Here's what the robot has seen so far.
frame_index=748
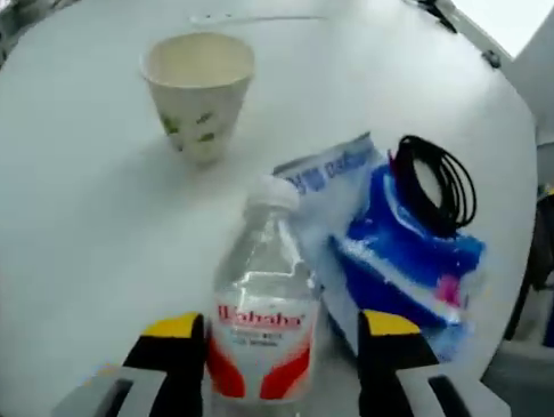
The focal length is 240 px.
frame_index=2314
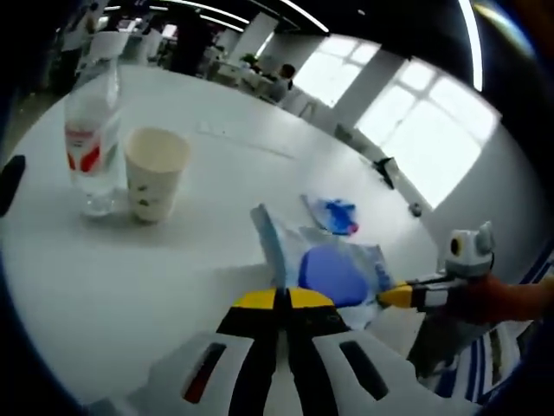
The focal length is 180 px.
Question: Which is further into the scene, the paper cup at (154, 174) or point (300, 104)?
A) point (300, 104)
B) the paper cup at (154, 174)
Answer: A

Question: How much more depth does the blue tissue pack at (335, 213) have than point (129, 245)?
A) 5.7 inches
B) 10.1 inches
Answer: B

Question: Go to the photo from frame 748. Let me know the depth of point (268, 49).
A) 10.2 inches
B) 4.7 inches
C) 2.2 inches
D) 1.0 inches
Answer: A

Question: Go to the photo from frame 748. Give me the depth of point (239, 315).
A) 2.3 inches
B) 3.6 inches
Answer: B

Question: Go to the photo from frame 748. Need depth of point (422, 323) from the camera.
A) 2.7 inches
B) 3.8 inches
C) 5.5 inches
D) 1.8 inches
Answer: C

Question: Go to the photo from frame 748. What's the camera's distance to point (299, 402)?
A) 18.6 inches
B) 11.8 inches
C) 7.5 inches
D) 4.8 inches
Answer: D

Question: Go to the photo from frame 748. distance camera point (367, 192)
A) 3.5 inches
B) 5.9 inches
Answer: B

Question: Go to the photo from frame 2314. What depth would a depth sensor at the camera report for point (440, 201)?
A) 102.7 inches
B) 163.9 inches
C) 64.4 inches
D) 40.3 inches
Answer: C

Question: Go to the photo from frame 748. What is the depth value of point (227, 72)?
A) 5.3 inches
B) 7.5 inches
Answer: A

